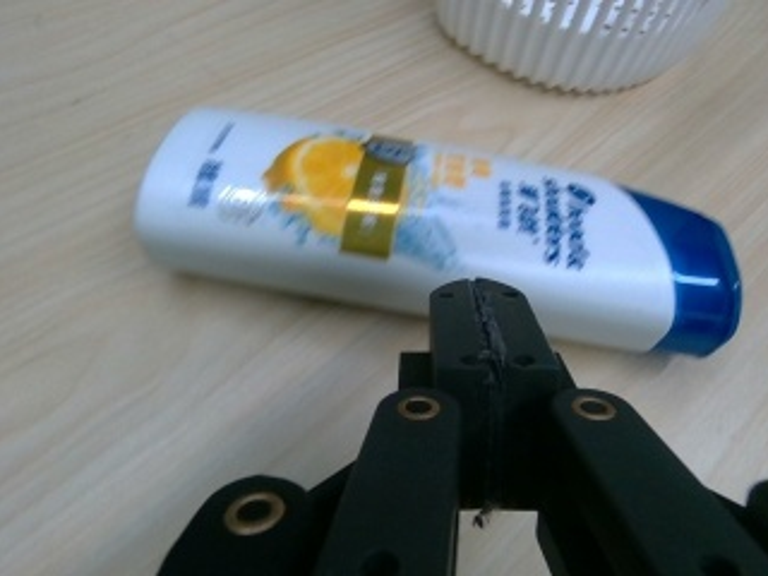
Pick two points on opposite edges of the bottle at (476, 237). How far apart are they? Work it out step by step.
Actual size ≈ 16.6 cm
Opposite edges: (144, 178), (739, 285)
Size in the image = √((739 - 144)² + (285 - 178)²) = 605 px
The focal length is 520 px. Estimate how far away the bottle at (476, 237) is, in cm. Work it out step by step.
Depth = focal length × actual size / size in the image = 520 × 16.6 / 605 = 14.3 cm
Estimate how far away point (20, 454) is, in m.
0.131
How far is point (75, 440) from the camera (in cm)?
13.4
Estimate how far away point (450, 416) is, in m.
0.070
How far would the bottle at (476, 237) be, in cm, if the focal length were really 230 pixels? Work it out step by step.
Depth = focal length × actual size / size in the image = 230 × 16.6 / 605 = 6.3 cm
